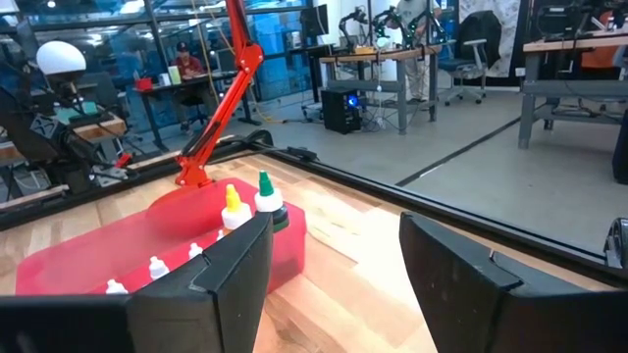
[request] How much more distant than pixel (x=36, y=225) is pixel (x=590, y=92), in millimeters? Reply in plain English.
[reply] The camera's distance to pixel (x=590, y=92) is greater than its distance to pixel (x=36, y=225) by 1623 millimetres.
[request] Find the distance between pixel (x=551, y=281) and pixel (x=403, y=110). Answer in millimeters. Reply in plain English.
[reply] Going straight from pixel (x=551, y=281) to pixel (x=403, y=110) covers 3275 millimetres.
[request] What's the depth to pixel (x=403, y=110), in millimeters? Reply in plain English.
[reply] The distance from the camera to pixel (x=403, y=110) comes out to 3147 millimetres.
